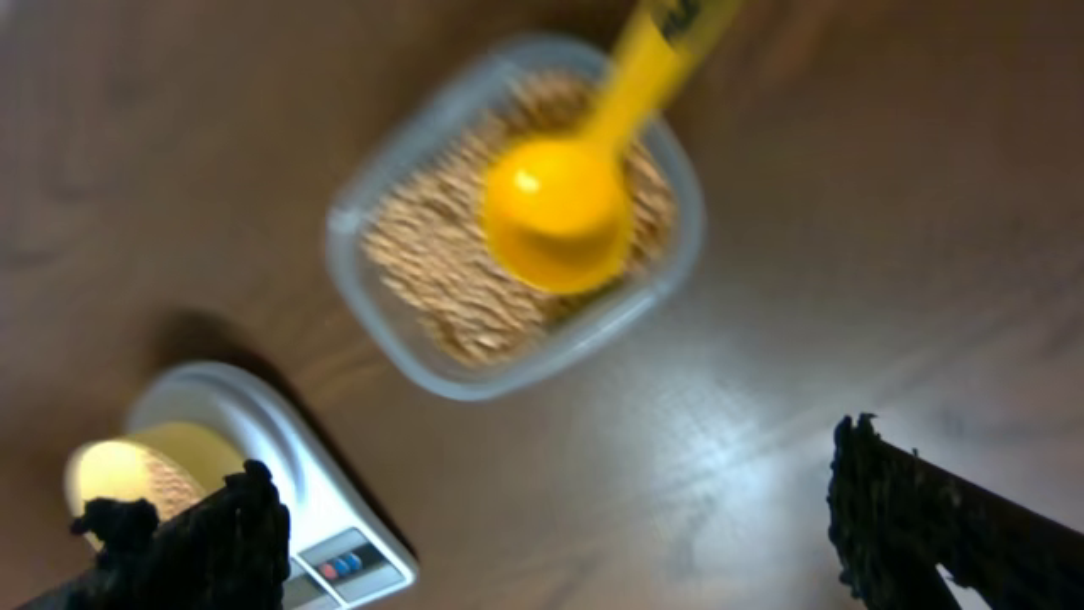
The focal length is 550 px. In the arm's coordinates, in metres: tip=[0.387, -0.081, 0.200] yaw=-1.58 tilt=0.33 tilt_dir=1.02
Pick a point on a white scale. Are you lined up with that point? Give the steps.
White scale: pixel (351, 565)
Where the gripper would land: (634, 302)
Offset right in the image ≈ -0.200 m
Offset up in the image ≈ -0.230 m
Image right, in the arm's axes = (cos(yaw), sin(yaw)) = (cos(-1.58), sin(-1.58)) = (-0.009, -1.000)
Image up, in the arm's axes = (-sin(yaw), cos(yaw)) = (1.000, -0.009)
Move = offset right · image right + offset up · image up = -0.200 · (-0.009, -1.000) + (-0.230) · (1.000, -0.009) = (-0.228, 0.202) m
Target = tip + move = (0.387, -0.081) + (-0.228, 0.202) = (0.159, 0.121) m
Length of the move = √((-0.228)² + 0.202²) = 0.305 m
Lined up (within 0.02 m)? 0.305 ≥ 0.02, so no
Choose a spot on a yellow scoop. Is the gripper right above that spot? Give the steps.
Yellow scoop: pixel (554, 204)
Where the gripper would land: (634, 302)
Offset right in the image ≈ -0.035 m
Offset up in the image ≈ 0.039 m
Image right, in the arm's axes = (cos(yaw), sin(yaw)) = (cos(-1.58), sin(-1.58)) = (-0.009, -1.000)
Image up, in the arm's axes = (-sin(yaw), cos(yaw)) = (1.000, -0.009)
Move = offset right · image right + offset up · image up = -0.035 · (-0.009, -1.000) + 0.039 · (1.000, -0.009) = (0.039, 0.035) m
Target = tip + move = (0.387, -0.081) + (0.039, 0.035) = (0.426, -0.046) m
Length of the move = √(0.039² + 0.035²) = 0.052 m
Lined up (within 0.02 m)? 0.052 ≥ 0.02, so no
